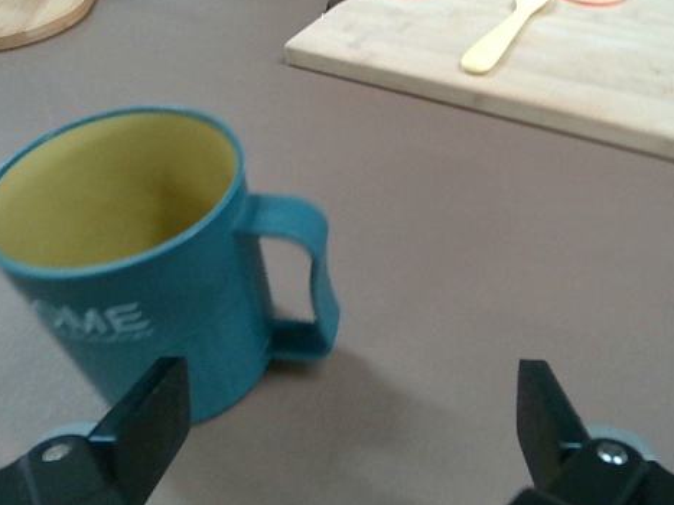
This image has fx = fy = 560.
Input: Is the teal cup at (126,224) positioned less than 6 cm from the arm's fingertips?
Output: No.
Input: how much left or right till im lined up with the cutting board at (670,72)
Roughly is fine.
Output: 20 cm to the right.
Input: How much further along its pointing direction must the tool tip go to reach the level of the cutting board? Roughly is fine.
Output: 22 cm.
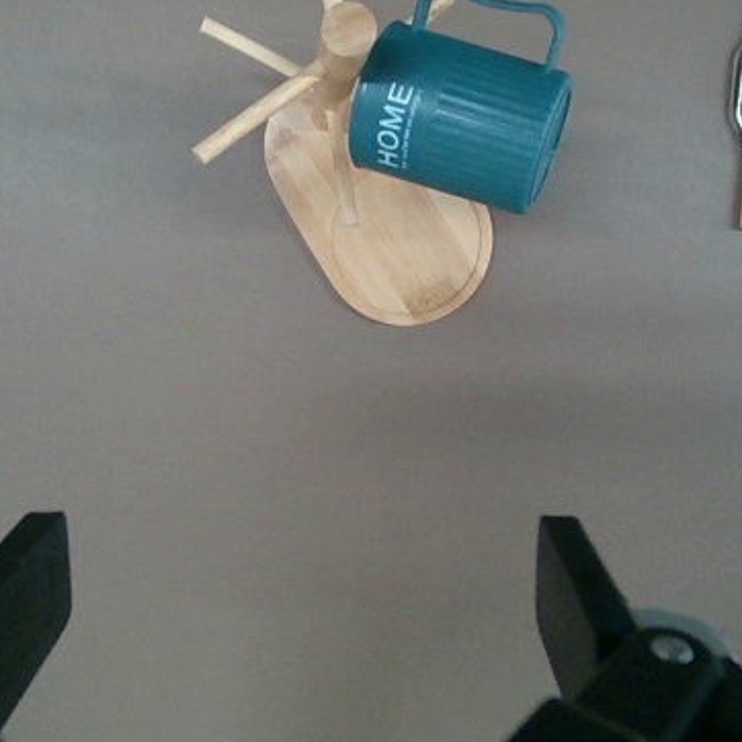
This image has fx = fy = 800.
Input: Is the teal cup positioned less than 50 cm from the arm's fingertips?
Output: Yes.
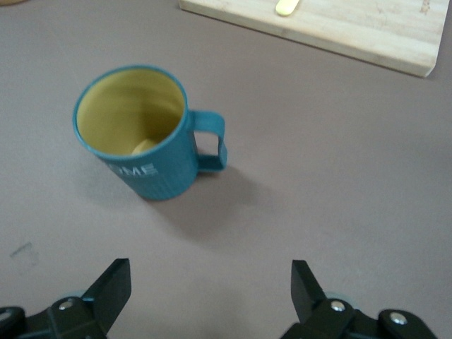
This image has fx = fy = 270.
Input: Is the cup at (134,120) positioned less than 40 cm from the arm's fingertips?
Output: Yes.
